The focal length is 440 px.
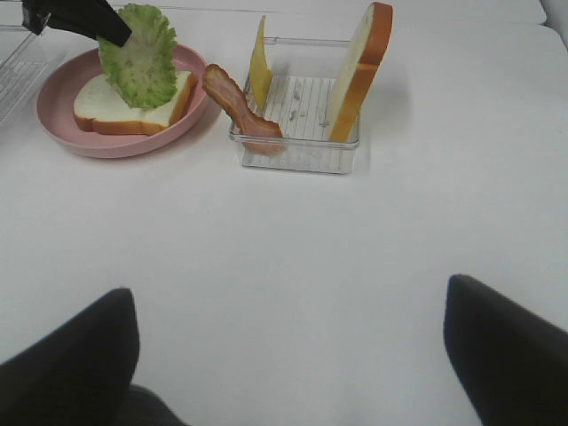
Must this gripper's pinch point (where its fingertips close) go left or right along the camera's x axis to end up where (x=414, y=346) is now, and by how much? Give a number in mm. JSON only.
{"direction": "right", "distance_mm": 103}

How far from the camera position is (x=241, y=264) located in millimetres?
403

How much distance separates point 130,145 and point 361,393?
0.329 meters

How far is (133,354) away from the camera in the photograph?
0.116 m

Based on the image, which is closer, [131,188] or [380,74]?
[131,188]

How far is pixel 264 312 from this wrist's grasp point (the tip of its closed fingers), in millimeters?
261

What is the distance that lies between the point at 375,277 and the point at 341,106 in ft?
0.567

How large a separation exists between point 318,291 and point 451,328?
271mm

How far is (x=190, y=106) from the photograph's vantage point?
1.777ft

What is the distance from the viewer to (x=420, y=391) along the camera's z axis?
12.96 inches

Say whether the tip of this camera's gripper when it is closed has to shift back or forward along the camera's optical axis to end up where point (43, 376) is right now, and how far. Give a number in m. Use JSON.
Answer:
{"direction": "back", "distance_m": 0.043}

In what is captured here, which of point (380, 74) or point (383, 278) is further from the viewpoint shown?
point (380, 74)

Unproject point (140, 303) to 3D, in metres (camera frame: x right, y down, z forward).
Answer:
(-0.122, 0.091, 0.382)

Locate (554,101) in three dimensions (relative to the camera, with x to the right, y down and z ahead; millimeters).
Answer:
(324, -114, 538)

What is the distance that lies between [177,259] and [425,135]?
0.305m

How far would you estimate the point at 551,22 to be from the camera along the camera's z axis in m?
0.664

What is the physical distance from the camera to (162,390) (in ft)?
1.101

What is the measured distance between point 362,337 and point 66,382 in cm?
30.1

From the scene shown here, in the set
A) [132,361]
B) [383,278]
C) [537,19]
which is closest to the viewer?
[132,361]

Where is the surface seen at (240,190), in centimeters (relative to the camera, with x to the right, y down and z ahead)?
(-4.6, -0.7, 46.1)

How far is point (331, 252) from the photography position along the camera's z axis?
0.408 m

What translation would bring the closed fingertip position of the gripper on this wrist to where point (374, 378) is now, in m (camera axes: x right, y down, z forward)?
(0.068, 0.105, 0.216)

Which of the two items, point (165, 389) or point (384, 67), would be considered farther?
point (384, 67)

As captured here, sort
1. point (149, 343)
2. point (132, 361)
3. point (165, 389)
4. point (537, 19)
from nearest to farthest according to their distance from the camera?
point (132, 361), point (165, 389), point (149, 343), point (537, 19)

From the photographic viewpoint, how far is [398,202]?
1.459 feet

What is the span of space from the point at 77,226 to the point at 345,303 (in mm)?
268

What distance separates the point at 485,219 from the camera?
1.405 feet
